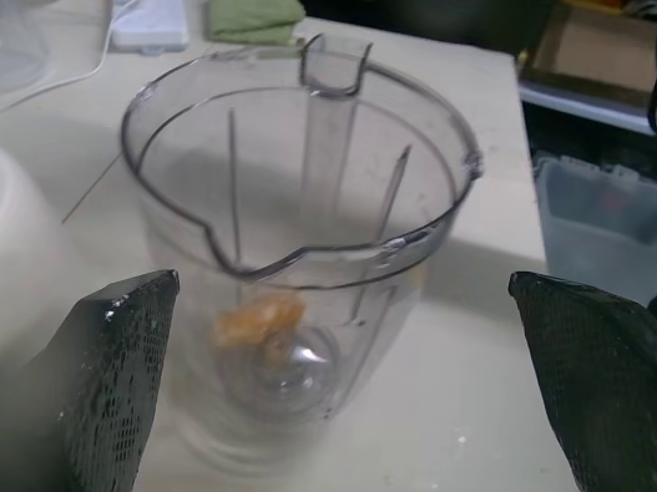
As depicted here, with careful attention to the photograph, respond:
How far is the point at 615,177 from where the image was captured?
1.08 metres

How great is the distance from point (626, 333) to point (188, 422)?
0.26m

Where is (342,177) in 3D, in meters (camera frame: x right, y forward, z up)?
(0.006, 0.249, 0.034)

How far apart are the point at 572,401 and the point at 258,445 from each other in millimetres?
223

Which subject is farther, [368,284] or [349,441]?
[349,441]

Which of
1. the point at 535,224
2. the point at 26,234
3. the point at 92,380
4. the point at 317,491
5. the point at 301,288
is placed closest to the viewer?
the point at 92,380

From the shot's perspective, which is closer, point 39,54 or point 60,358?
point 60,358

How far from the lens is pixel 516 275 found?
0.10 metres

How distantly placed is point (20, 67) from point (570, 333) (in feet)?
1.95

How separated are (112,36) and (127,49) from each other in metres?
0.02

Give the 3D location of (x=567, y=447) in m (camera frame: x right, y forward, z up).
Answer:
(0.040, 0.083, -0.034)

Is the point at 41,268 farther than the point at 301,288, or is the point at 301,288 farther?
the point at 41,268

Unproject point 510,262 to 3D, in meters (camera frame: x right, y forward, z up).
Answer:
(0.144, 0.399, -0.013)

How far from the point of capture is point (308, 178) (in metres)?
0.26

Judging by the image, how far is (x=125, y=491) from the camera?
0.07 m

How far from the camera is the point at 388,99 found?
0.22m

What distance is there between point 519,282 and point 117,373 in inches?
3.04

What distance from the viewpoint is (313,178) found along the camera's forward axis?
10.03 inches

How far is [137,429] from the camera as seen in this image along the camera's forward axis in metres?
0.07

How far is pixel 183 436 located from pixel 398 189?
0.18m

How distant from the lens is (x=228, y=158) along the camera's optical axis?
0.24 m

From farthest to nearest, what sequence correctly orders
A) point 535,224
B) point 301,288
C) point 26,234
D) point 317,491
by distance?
point 535,224, point 317,491, point 26,234, point 301,288

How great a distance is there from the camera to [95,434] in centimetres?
5.9
